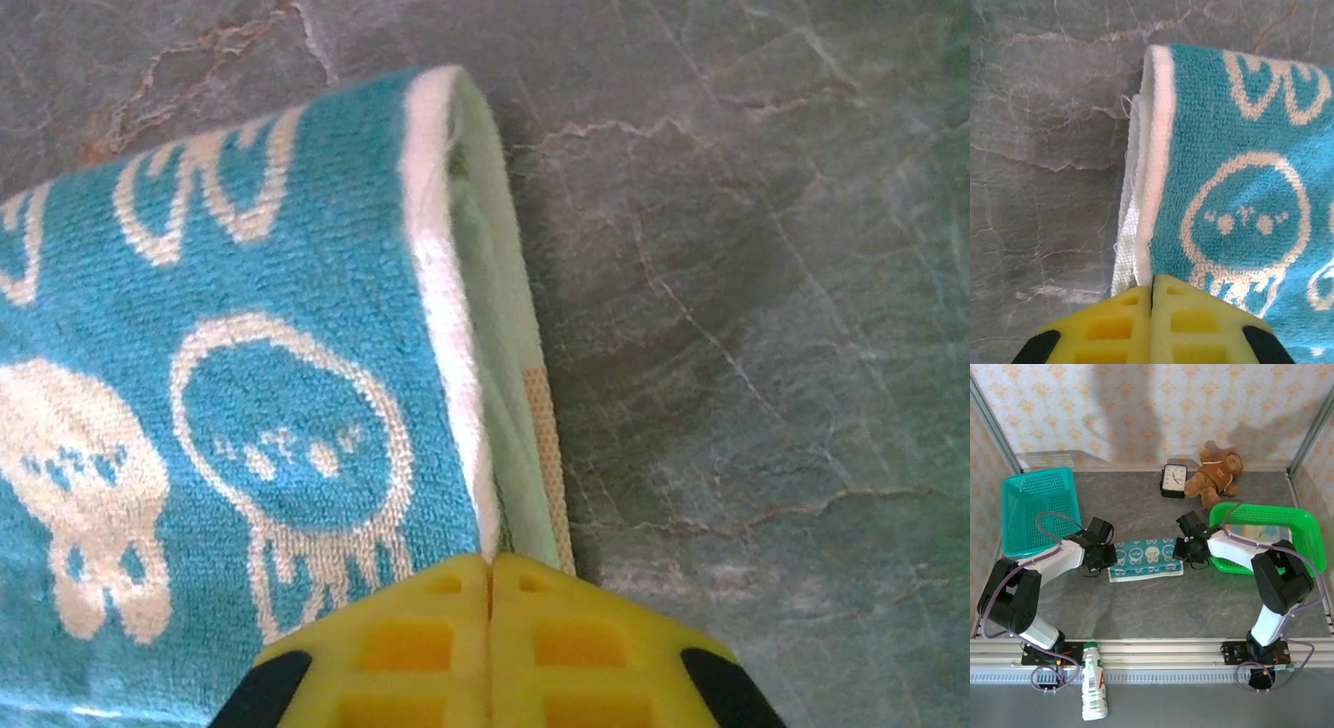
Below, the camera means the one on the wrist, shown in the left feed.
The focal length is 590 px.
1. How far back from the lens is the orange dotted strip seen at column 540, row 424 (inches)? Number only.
4
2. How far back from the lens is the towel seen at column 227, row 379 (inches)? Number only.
4
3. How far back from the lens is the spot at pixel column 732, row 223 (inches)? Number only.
4
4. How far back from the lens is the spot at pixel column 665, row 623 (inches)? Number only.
3
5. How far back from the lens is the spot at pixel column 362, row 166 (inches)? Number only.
3
